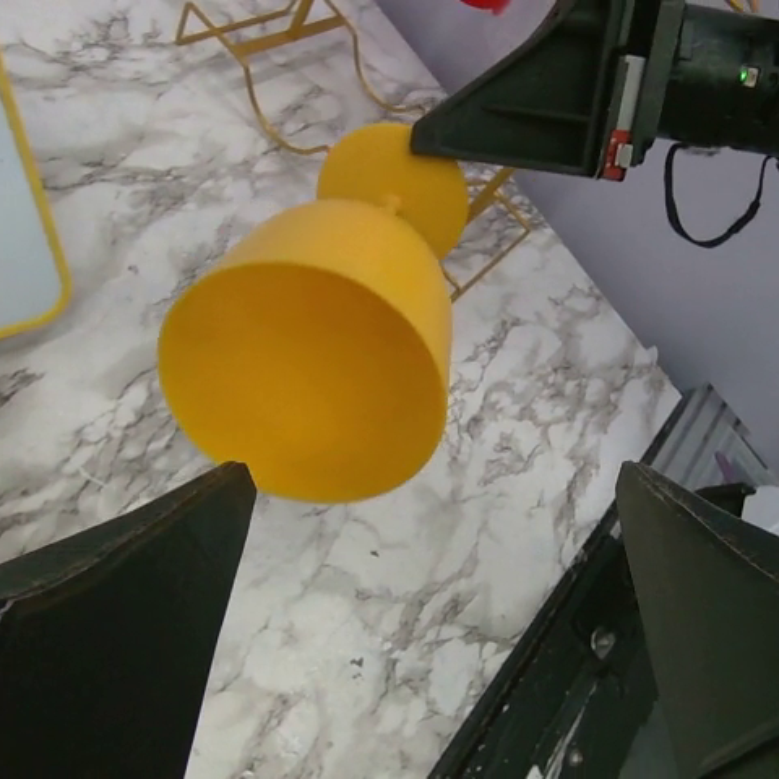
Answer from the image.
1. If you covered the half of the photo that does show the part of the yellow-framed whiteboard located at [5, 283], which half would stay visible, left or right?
right
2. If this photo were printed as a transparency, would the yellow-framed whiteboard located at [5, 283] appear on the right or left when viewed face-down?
right
